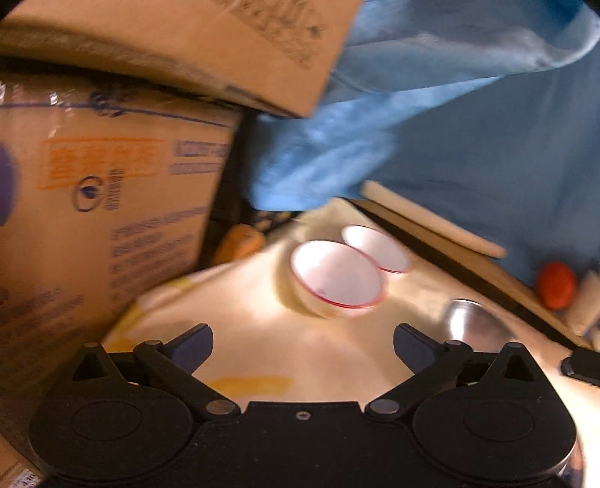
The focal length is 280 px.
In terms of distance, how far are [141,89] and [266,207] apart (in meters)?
0.166

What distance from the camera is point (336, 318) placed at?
9.55 inches

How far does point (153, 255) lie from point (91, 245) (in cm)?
5.2

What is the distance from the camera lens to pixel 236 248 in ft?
0.709

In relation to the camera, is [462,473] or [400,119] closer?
[462,473]

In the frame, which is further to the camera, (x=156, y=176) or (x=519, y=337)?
(x=519, y=337)

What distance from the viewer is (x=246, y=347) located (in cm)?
17.7

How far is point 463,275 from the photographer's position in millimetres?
355

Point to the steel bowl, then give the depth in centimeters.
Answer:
(473, 323), 25.1 centimeters

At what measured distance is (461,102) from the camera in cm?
27.5

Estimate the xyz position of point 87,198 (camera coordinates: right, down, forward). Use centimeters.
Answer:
(-9.0, -2.6, 9.0)

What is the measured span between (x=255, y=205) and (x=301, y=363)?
0.446 feet

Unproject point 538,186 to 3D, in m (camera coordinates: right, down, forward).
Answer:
(0.342, -0.107, 0.290)

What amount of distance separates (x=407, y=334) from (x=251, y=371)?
100mm

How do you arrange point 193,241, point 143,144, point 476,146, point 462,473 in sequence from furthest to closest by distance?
point 476,146 → point 193,241 → point 143,144 → point 462,473

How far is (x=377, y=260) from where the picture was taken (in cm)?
33.5

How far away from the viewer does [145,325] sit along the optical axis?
137 mm

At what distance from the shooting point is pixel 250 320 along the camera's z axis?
0.193 meters
